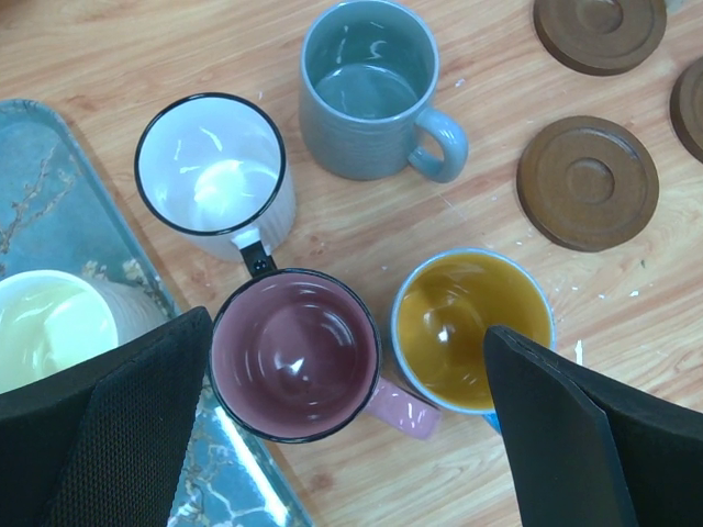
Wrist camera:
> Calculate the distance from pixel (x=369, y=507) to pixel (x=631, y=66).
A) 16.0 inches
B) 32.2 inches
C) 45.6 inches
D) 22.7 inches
A
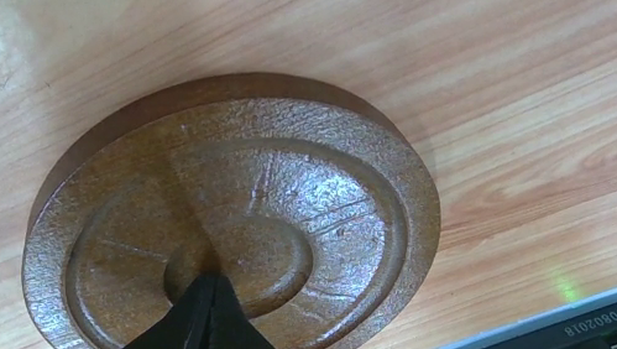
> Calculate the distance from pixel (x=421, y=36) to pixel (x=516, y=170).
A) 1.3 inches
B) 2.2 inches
B
